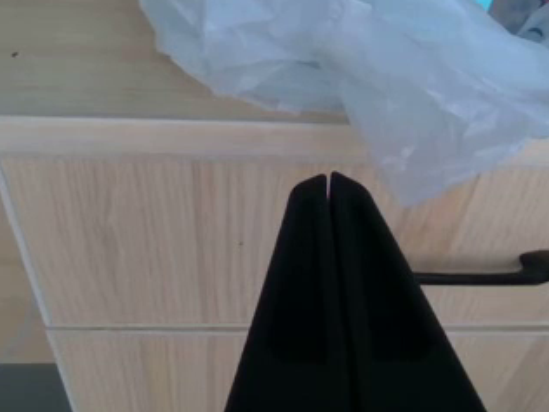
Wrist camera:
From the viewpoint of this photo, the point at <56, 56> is 11 in away.
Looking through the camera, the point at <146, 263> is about 13 in away.
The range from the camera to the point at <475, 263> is 13 in.
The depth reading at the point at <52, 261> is 13 in.
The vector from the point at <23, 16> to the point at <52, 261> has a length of 5 in.
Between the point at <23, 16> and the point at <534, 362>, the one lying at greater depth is the point at <534, 362>.
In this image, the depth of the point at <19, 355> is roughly 49 in.
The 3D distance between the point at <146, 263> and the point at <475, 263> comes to 8 in.
